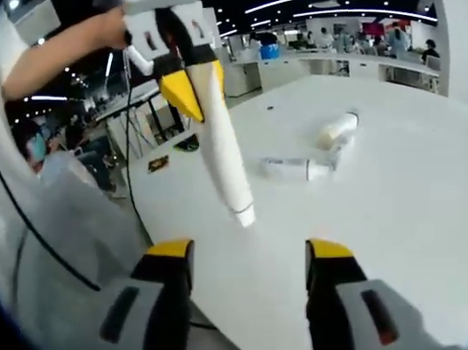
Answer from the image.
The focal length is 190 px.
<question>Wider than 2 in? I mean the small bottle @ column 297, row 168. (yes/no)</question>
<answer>No.</answer>
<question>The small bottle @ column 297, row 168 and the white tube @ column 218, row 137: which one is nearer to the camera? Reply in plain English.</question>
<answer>In the comparison between the small bottle @ column 297, row 168 and the white tube @ column 218, row 137, the closer to the camera is the white tube.</answer>
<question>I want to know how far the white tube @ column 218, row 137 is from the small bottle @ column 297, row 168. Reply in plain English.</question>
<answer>Measured point to point, the white tube @ column 218, row 137 and the small bottle @ column 297, row 168 are 17.8 cm apart.</answer>
